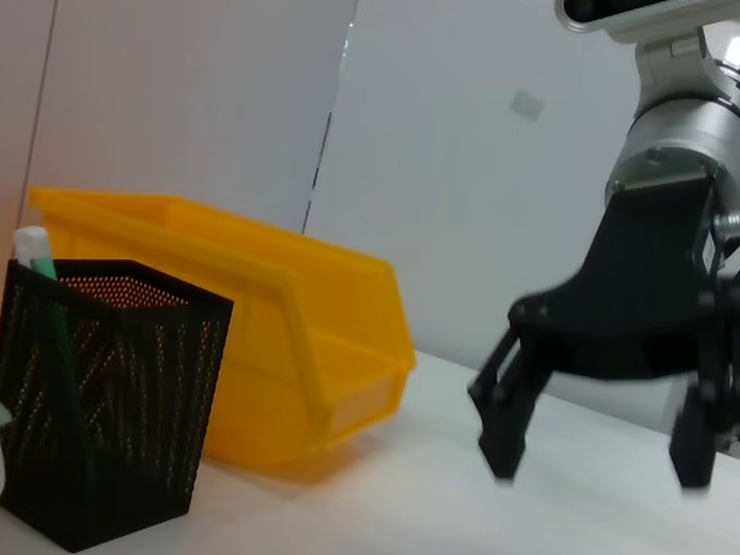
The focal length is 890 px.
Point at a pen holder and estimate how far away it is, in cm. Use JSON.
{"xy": [107, 357], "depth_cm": 36.2}
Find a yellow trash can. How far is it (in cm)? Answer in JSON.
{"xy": [340, 328], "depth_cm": 59.5}
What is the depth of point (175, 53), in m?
0.670
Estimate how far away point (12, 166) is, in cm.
55.7
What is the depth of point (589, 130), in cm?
85.2
